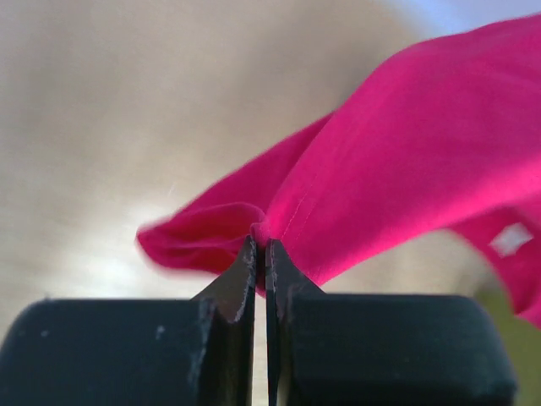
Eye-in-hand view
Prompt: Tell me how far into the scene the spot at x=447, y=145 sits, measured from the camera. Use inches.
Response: Close to 8.4 in.

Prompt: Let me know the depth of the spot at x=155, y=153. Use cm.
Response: Around 36.1 cm.

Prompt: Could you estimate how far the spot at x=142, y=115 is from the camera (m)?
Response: The depth is 0.351 m.

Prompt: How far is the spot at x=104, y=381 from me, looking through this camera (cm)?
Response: That's 2.9 cm.

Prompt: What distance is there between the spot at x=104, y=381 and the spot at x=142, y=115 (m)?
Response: About 0.362 m, straight-line.

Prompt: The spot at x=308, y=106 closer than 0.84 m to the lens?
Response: yep

